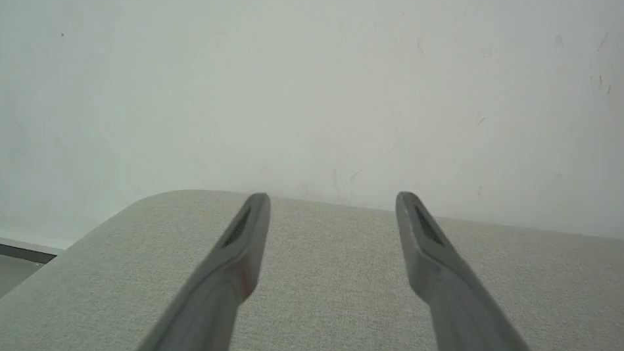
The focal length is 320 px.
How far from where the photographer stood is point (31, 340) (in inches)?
10.95

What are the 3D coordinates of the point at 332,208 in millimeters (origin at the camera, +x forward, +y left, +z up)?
(483, -31, -49)

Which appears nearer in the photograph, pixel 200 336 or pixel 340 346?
pixel 200 336

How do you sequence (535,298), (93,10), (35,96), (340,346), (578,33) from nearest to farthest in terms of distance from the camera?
(340,346), (535,298), (578,33), (93,10), (35,96)

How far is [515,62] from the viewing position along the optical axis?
1.532 ft

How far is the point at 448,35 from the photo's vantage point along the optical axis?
1.566 ft

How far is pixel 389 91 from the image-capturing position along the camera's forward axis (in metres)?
0.534

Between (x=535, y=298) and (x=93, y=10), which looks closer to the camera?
(x=535, y=298)

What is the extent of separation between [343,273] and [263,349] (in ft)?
0.366

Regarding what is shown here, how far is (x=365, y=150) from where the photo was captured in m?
0.588

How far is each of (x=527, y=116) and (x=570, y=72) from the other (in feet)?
0.284

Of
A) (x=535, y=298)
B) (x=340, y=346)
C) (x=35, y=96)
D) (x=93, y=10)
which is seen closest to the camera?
(x=340, y=346)

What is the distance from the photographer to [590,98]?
458mm

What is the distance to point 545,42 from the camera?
44.6 centimetres

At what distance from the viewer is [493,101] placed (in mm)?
498

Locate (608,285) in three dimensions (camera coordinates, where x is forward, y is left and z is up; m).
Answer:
(0.309, -0.321, -0.120)

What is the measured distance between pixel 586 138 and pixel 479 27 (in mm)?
259

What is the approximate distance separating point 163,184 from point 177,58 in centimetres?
27.6

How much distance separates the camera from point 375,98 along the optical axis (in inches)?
21.44

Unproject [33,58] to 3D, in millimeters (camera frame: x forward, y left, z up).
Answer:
(670, 549, 231)

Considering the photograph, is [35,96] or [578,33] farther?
[35,96]

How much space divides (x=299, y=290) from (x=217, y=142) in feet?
1.392

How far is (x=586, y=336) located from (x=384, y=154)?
1.288ft
